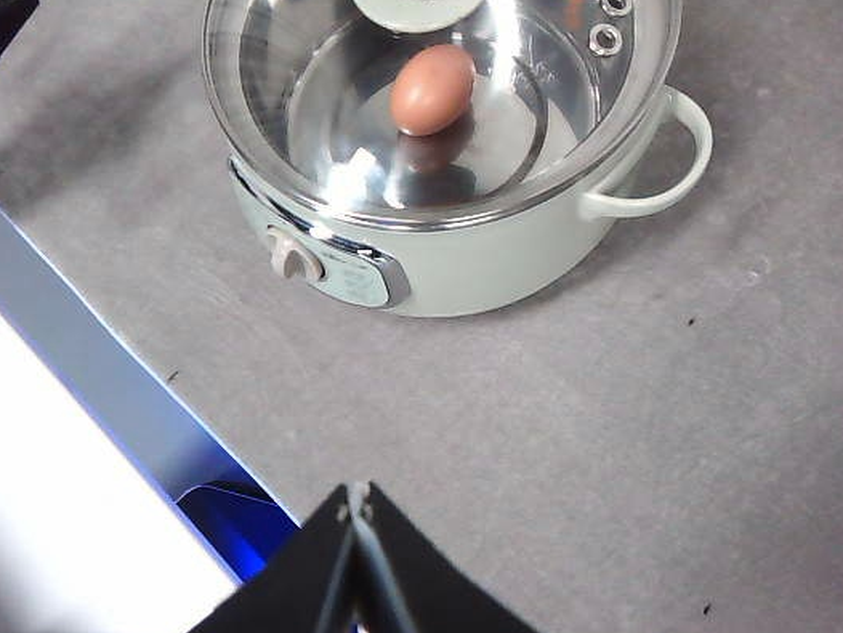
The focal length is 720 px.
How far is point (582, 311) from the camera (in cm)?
45.2
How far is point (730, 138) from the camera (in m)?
0.470
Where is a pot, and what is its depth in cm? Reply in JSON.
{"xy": [473, 255], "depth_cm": 36.0}
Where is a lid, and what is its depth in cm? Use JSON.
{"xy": [473, 92], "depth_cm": 46.3}
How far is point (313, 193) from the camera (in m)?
0.354
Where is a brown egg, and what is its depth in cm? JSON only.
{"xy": [433, 88], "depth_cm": 41.5}
